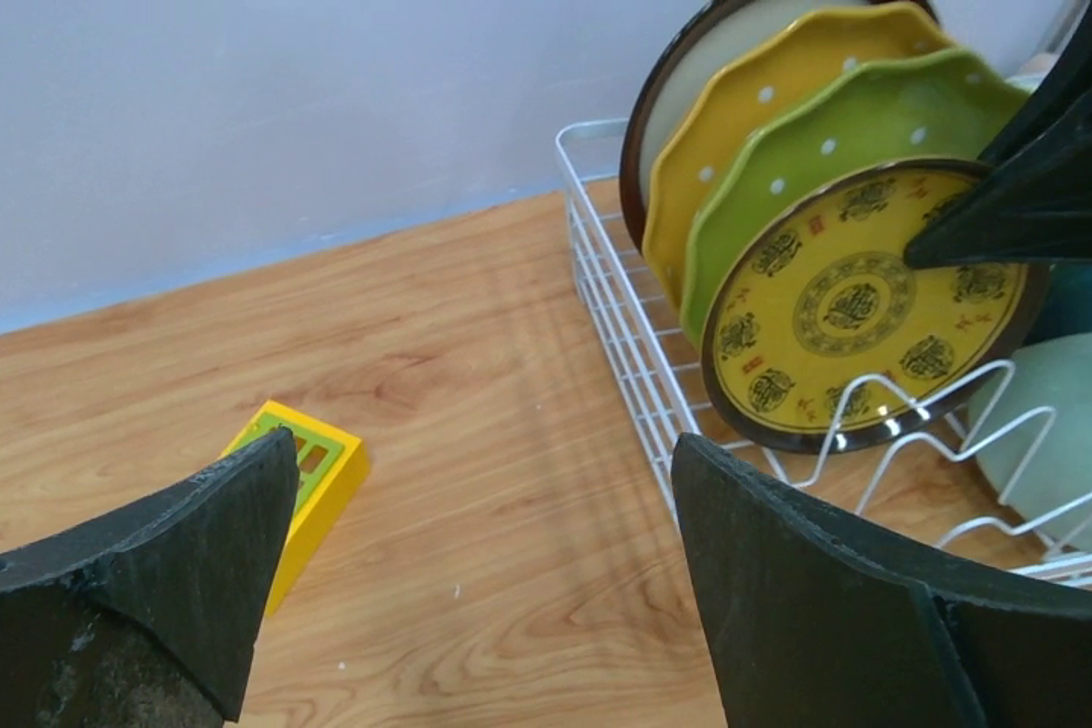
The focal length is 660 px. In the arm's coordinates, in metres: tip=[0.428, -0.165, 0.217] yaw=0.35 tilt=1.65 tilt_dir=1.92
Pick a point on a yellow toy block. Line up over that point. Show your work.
Yellow toy block: at (334, 463)
Going straight down, the gripper lands at: (503, 712)
Offset right in the picture ≈ -0.087 m
Offset up in the picture ≈ 0.111 m
Picture right, in the arm's axes = (cos(yaw), sin(yaw)) = (cos(0.35), sin(0.35)) = (0.939, 0.343)
Picture up, in the arm's axes = (-sin(yaw), cos(yaw)) = (-0.343, 0.939)
Move = offset right × picture right + offset up × picture up = -0.087 × (0.939, 0.343) + 0.111 × (-0.343, 0.939) = (-0.120, 0.074) m
New position = tip + move = (0.428, -0.165) + (-0.120, 0.074) = (0.308, -0.091) m
Length of the move = √((-0.120)² + 0.074²) = 0.141 m
Lined up before the move (within 0.02 m)? 0.141 ≥ 0.02, so no
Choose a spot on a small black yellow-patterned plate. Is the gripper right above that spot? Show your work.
Small black yellow-patterned plate: at (830, 314)
Going straight down, the gripper lands at: (503, 712)
Offset right in the picture ≈ 0.154 m
Offset up in the picture ≈ 0.137 m
Picture right, in the arm's axes = (cos(yaw), sin(yaw)) = (cos(0.35), sin(0.35)) = (0.939, 0.343)
Picture up, in the arm's axes = (-sin(yaw), cos(yaw)) = (-0.343, 0.939)
Move = offset right × picture right + offset up × picture up = 0.154 × (0.939, 0.343) + 0.137 × (-0.343, 0.939) = (0.098, 0.181) m
New position = tip + move = (0.428, -0.165) + (0.098, 0.181) = (0.526, 0.016) m
Length of the move = √(0.098² + 0.181²) = 0.206 m
Lined up (within 0.02 m)? 0.206 ≥ 0.02, so no
